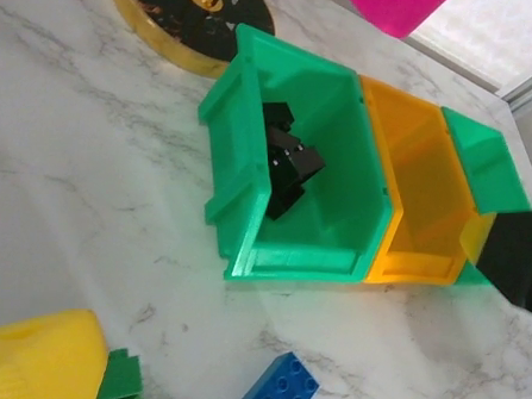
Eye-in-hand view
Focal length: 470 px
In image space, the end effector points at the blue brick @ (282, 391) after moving down.
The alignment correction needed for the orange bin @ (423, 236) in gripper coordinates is 85 millimeters to the right and 201 millimeters down.
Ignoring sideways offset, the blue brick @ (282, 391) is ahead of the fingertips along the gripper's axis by 126 millimeters.
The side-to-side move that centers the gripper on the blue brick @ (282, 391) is 35 millimeters to the left.
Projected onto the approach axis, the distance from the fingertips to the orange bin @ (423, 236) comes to 325 millimeters.
